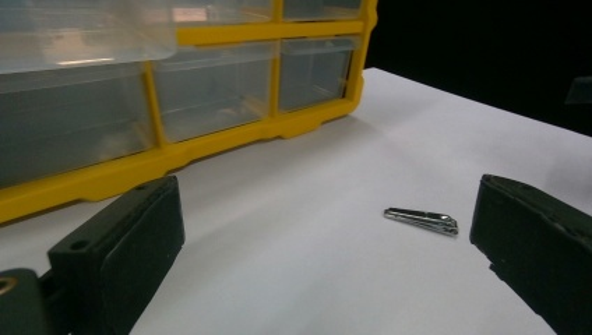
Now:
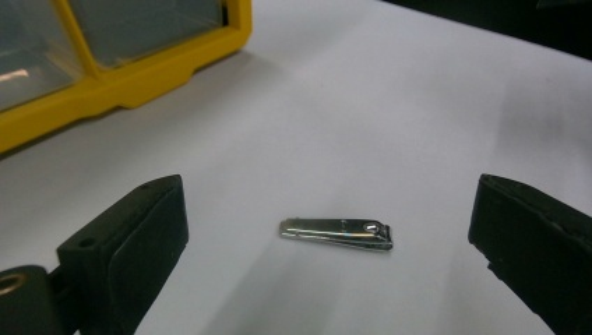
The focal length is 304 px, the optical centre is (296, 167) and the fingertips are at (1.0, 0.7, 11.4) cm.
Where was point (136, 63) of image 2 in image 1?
[293, 113]
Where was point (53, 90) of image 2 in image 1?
[248, 121]
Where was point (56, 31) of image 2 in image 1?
[257, 89]
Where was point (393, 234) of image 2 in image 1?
[458, 226]
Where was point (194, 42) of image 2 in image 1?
[324, 105]
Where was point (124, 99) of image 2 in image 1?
[284, 132]
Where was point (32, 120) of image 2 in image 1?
[236, 136]
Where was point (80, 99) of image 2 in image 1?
[265, 128]
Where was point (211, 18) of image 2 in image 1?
[335, 93]
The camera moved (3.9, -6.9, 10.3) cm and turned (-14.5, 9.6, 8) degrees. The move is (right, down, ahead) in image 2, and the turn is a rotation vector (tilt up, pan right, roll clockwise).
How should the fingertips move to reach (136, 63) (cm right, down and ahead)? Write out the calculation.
Match in image 1: (293, 113)
Lens distortion: small
With the camera's turn undone = (293, 113) rotated by (14.5, -9.6, -8) degrees = (225, 31)
Parallax in x = 225 - 136 = 89 px
Pixels from centre = 225 - 296 = -71 px
Depth = (focal length * move right - pixels from centre * move ahead) / parallax = (304 * 3.9 - (-71) * 10.3) / 89 = (1185.6 - (-731.3)) / 89 = 1916.9 / 89 = 21.5 cm
Right of the camera ≈ -11.4 cm
Down from the camera ≈ -7.5 cm
Offset = (right, down, depth) - fingertips = (-11.4, -7.5, 21.5) - (1.0, 0.7, 11.4) = (-12.4, -8.2, 10.1) cm
If I closed now, would that point be between the fingertips? no
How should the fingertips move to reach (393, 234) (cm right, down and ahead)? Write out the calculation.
Match in image 1: (458, 226)
Lens distortion: small
With the camera's turn undone = (458, 226) rotated by (14.5, -9.6, -8) degrees = (397, 129)
Parallax in y = 129 - 234 = -105 px
Pixels from centre = 129 - 167 = -38 px
Depth = (focal length * move down - pixels from centre * move ahead) / parallax = (304 * (-6.9) - (-38) * 10.3) / (-105) = (-2097.6 - (-391.4)) / (-105) = -1706.2 / (-105) = 16.2 cm
Right of the camera = (x - centre x) * depth / focal length = (393 - 296) * 16.2 / 304 = 5.2 cm
Down from the camera = (y - centre y) * depth / focal length = (234 - 167) * 16.2 / 304 = 3.6 cm
Offset = (right, down, depth) - fingertips = (5.2, 3.6, 16.2) - (1.0, 0.7, 11.4) = (4.2, 2.9, 4.8) cm
If I closed now, would that point be between the fingertips? no
